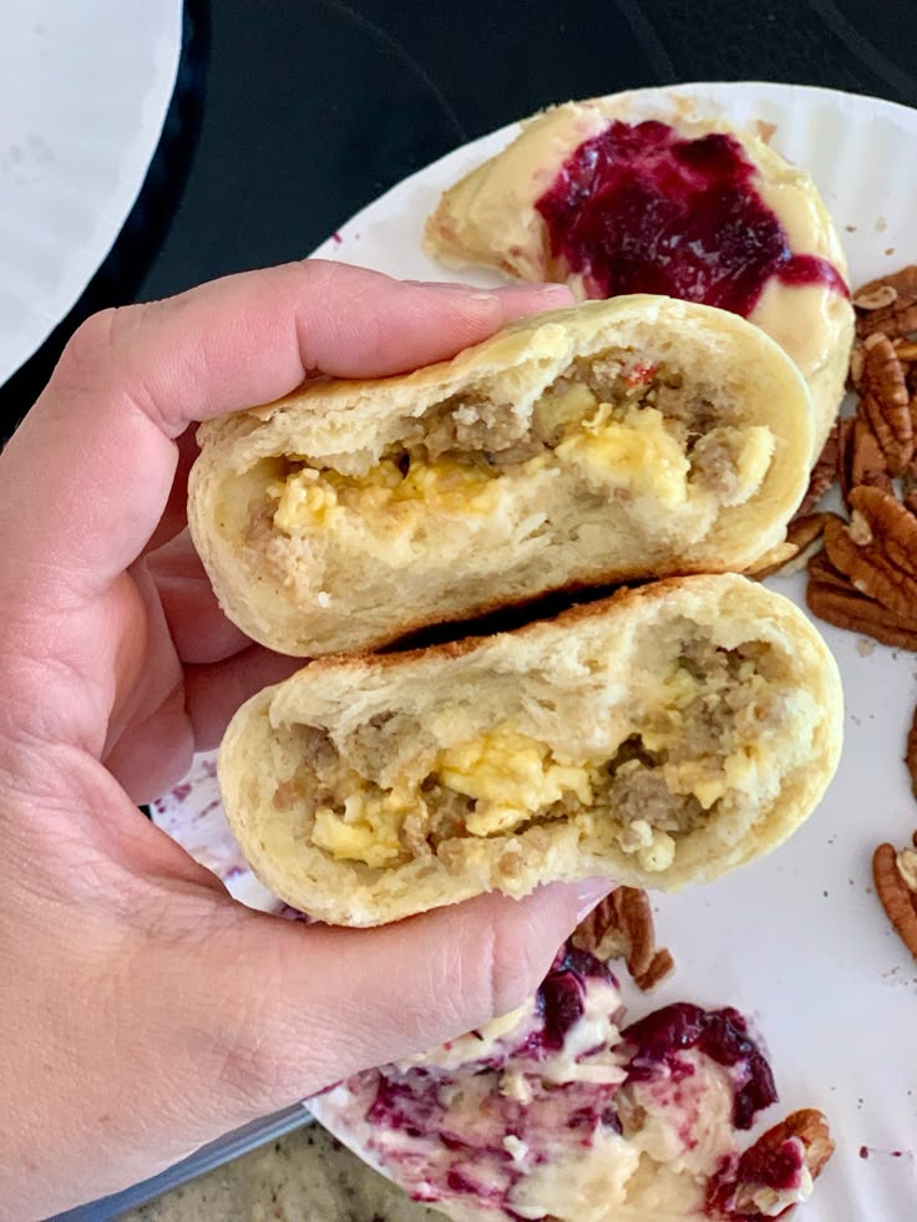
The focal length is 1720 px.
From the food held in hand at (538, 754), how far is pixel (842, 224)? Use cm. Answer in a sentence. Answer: The Euclidean distance from the food held in hand at (538, 754) to pixel (842, 224) measures 15.2 cm.
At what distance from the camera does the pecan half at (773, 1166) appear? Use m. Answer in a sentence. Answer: The distance between the lens and the pecan half at (773, 1166) is 0.300 m.
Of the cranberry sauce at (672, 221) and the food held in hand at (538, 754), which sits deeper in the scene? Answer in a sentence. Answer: Of the two, the cranberry sauce at (672, 221) and the food held in hand at (538, 754), the farther is the cranberry sauce.
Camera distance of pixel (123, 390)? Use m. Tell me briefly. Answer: The z-distance from the camera to pixel (123, 390) is 0.229 m.
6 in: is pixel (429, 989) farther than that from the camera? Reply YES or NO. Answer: YES
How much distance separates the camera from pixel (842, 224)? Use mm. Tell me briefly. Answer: Pixel (842, 224) has a depth from the camera of 326 mm.
